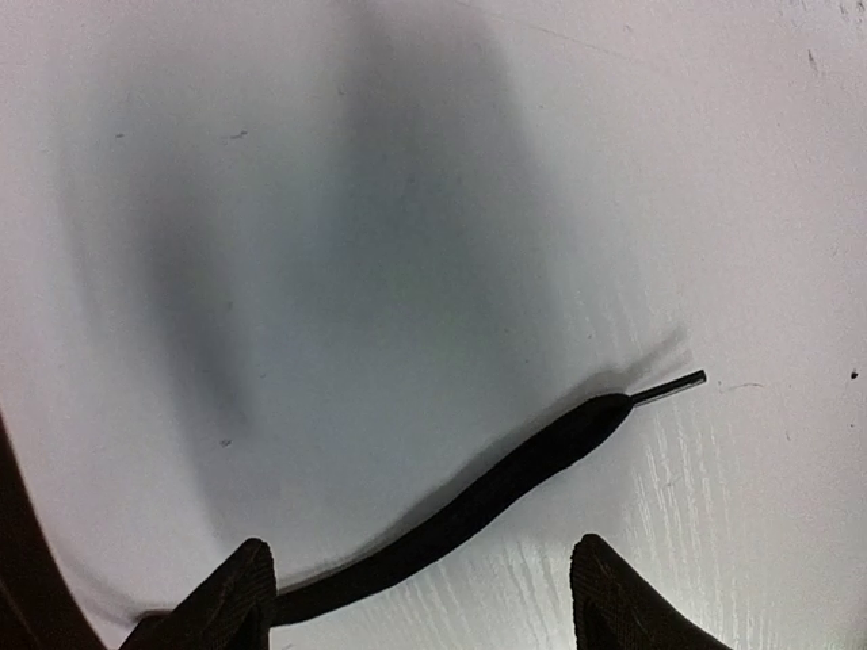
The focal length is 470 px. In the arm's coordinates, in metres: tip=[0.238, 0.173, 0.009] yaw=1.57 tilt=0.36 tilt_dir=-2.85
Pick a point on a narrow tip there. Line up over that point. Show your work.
Narrow tip there: at (696, 378)
Where the gripper would land: (438, 526)
Error right in the picture ≈ 0.061 m
Error up in the picture ≈ 0.038 m
Picture right, in the arm's axes = (cos(yaw), sin(yaw)) = (cos(1.57), sin(1.57)) = (0.001, 1.000)
Picture up, in the arm's axes = (-sin(yaw), cos(yaw)) = (-1.000, 0.001)
Move = error right × picture right + error up × picture up = 0.061 × (0.001, 1.000) + 0.038 × (-1.000, 0.001) = (-0.038, 0.061) m
New position = tip + move = (0.238, 0.173) + (-0.038, 0.061) = (0.200, 0.234) m
Length of the move = √((-0.038)² + 0.061²) = 0.072 m
Lined up to begin with (within 0.02 m)? 0.072 ≥ 0.02, so no
